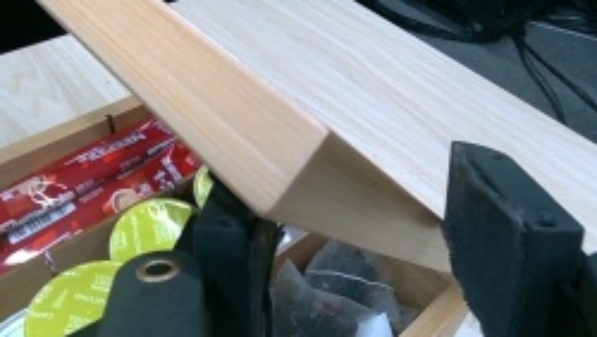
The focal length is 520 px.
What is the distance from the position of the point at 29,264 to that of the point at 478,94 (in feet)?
1.330

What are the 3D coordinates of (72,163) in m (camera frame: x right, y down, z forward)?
(-0.120, -0.003, 0.279)

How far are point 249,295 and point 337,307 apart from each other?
179 mm

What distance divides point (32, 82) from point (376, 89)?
0.986ft

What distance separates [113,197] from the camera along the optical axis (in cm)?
27.4

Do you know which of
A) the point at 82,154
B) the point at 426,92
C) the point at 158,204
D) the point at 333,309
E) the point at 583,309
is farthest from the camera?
the point at 426,92

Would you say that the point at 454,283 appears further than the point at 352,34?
No

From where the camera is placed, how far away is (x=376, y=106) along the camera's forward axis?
464 mm

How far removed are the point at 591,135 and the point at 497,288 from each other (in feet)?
5.318

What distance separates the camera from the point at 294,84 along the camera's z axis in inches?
18.73

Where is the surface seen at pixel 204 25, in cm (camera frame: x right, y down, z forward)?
(-9.7, -14.8, 53.2)

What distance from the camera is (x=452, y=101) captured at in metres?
0.481

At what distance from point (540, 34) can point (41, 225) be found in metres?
1.958

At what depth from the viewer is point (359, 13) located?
57.9 centimetres

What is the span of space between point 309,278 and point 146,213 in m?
0.088

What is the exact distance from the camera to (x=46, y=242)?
0.257 meters

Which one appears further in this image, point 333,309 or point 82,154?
point 82,154

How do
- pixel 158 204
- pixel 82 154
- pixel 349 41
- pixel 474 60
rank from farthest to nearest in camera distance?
1. pixel 474 60
2. pixel 349 41
3. pixel 82 154
4. pixel 158 204

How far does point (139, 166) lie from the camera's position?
11.27 inches

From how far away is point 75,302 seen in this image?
0.224m

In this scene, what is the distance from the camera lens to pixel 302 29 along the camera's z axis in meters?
0.542

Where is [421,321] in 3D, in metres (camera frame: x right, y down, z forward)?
(0.056, 0.070, 0.237)

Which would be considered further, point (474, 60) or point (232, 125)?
point (474, 60)
